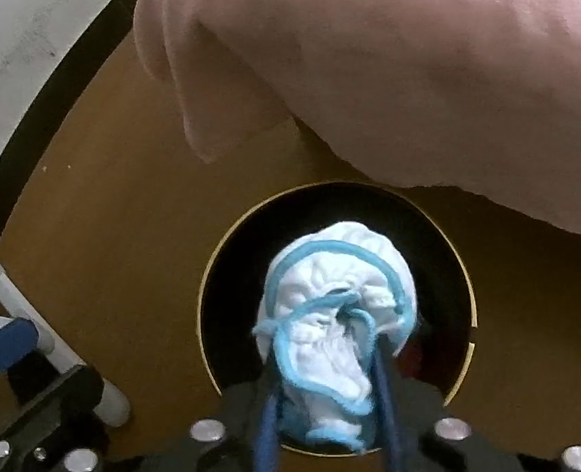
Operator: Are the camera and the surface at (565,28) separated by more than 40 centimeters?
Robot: nope
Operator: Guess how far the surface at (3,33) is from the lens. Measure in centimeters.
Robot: 62.0 centimeters
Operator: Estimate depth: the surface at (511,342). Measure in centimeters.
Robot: 50.7 centimeters
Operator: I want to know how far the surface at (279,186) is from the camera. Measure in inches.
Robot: 25.9 inches
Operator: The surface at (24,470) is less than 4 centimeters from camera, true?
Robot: nope
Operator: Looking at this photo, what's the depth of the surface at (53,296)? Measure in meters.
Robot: 0.718 meters
